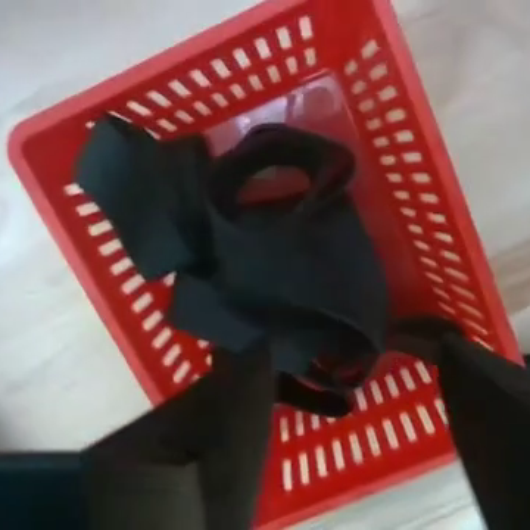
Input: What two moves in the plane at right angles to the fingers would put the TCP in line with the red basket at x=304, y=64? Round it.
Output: left by 0.02 meters, then up by 0.07 meters
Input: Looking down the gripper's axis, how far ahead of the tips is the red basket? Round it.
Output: 0.09 meters
